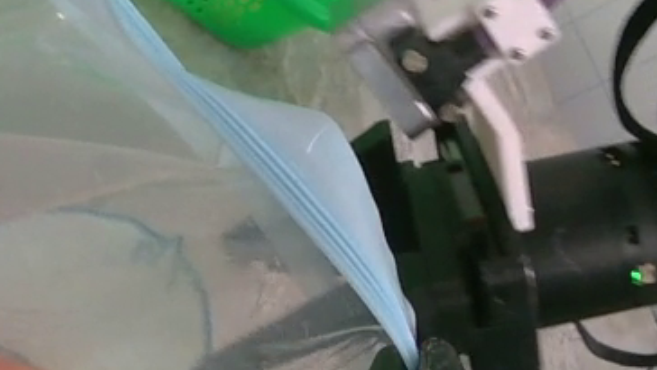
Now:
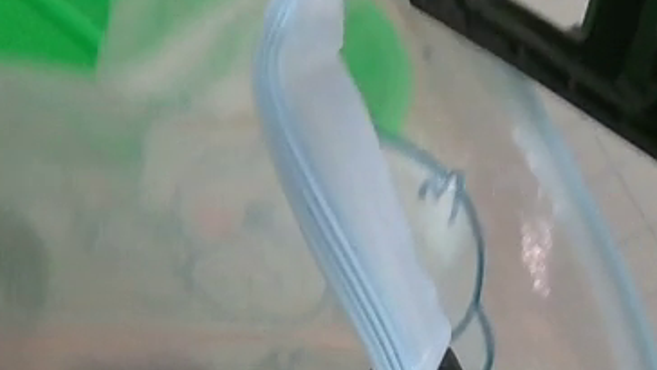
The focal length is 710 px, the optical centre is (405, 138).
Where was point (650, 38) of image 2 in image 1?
moved
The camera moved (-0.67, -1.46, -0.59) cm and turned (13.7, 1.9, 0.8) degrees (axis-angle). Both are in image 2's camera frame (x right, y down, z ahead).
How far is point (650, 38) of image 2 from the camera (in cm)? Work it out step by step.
In image 1: it moved, so can't triangulate
Depth: about 17.5 cm
